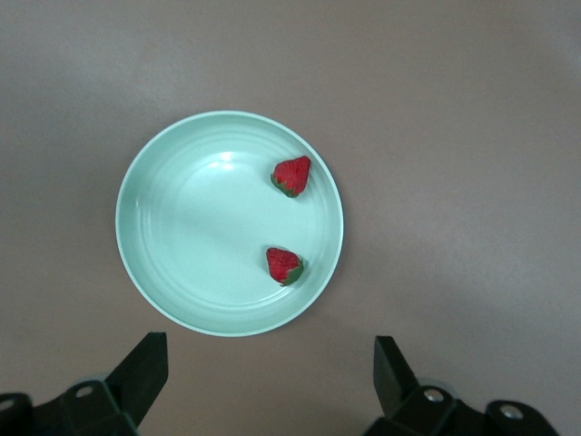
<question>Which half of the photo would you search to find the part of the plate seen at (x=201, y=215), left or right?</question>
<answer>left</answer>
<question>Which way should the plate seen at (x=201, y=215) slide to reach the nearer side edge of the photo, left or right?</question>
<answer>left</answer>
